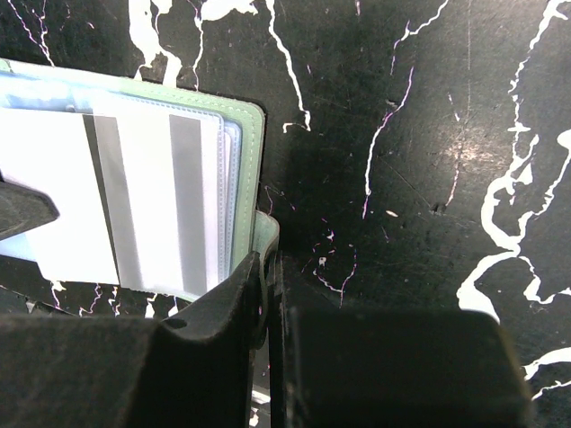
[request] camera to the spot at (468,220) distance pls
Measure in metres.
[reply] 0.124 metres
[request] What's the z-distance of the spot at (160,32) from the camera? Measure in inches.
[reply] 4.7 inches
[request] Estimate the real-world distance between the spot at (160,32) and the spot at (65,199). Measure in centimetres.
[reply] 8.6 centimetres
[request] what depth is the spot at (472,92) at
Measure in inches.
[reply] 4.1 inches
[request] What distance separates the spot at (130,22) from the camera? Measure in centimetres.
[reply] 12.2 centimetres
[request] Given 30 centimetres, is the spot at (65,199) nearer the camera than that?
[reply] yes
